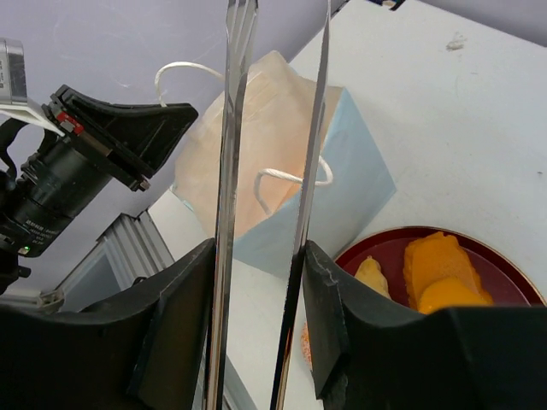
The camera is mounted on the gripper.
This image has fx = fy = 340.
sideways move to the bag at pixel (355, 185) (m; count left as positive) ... -0.106
